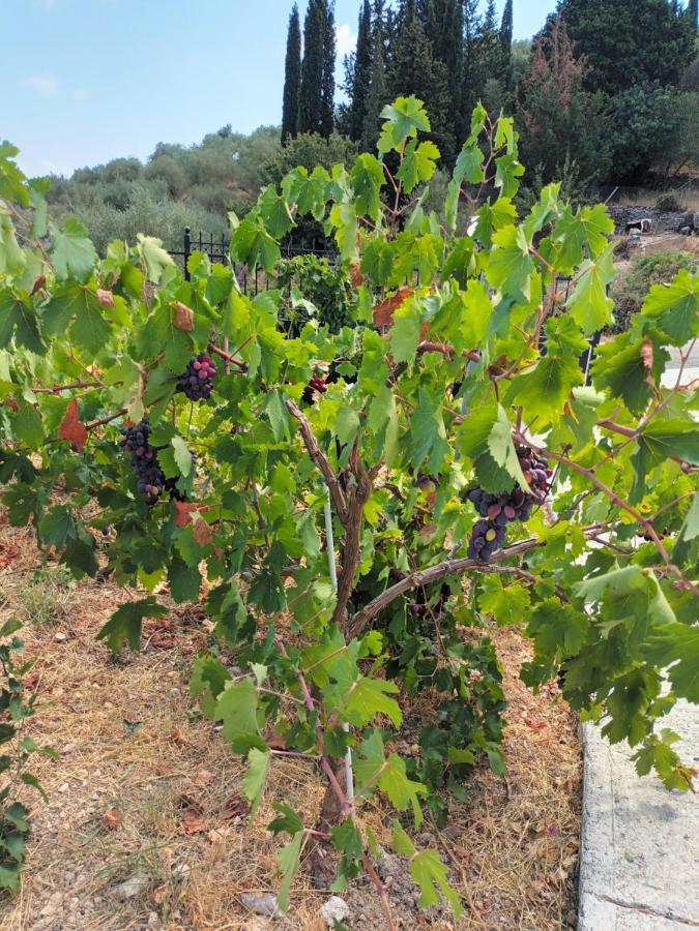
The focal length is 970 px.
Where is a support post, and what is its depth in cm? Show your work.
Pixel: (332, 581)
Edge pixels: (326, 485), (351, 802)
Span in the image = √((351 − 326)² + (802 − 485)²) = 318 px
Actual span ≈ 63.4 cm
Distance = focal length × actual span / span in the image = 970 × 63.4 / 318 = 193.4 cm
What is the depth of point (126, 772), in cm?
225.9
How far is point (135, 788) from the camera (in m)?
2.222
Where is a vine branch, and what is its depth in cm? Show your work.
Pixel: (320, 461)
Edge pixels: (290, 398), (346, 524)
Span in the image = √((346 − 290)² + (524 − 398)²) = 138 px
Actual span ≈ 26.1 cm
Distance = focal length × actual span / span in the image = 970 × 26.1 / 138 = 183.5 cm
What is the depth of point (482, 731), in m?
2.331
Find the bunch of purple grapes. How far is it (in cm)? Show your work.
Pixel: (506, 506)
Edge pixels: (468, 554), (543, 460)
Span in the image = √((543 − 468)² + (554 − 460)²) = 120 px
Actual span ≈ 19.6 cm
Distance = focal length × actual span / span in the image = 970 × 19.6 / 120 = 158.4 cm
